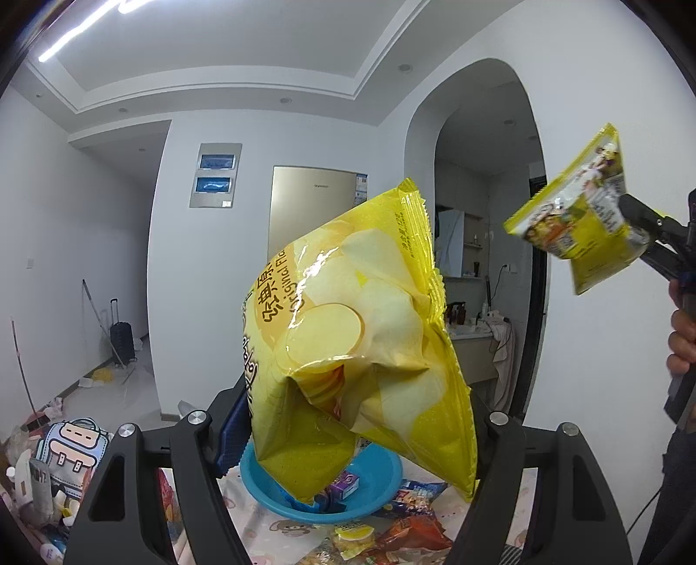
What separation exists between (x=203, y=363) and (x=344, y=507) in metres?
1.634

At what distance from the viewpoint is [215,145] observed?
154.6 centimetres

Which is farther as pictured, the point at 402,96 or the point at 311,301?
the point at 402,96

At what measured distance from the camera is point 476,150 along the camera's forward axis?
71.38 inches

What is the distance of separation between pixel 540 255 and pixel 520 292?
0.373 metres

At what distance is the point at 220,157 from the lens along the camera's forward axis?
5.161 ft

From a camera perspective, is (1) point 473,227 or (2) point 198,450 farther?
(1) point 473,227

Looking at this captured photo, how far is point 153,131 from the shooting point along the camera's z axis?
1494 mm

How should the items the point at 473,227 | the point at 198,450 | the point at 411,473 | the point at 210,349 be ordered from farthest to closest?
the point at 473,227 > the point at 210,349 > the point at 411,473 > the point at 198,450

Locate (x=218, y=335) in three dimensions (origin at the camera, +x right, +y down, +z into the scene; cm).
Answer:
(-91.2, 29.7, 170.9)

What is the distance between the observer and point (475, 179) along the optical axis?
7.229ft

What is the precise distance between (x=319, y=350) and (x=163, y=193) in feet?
6.720

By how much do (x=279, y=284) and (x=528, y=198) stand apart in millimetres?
2486

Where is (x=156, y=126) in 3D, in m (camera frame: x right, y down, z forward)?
(-1.548, -1.349, 1.420)

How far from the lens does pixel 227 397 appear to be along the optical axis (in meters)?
0.084

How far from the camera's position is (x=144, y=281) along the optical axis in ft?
9.970

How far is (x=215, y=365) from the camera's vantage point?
5.629 feet

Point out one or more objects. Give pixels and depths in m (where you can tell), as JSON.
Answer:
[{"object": "blue cartoon backpack", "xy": [70, 447]}, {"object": "large yellow chip bag", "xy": [348, 330], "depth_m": 0.076}, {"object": "blue bowl", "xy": [383, 483]}]
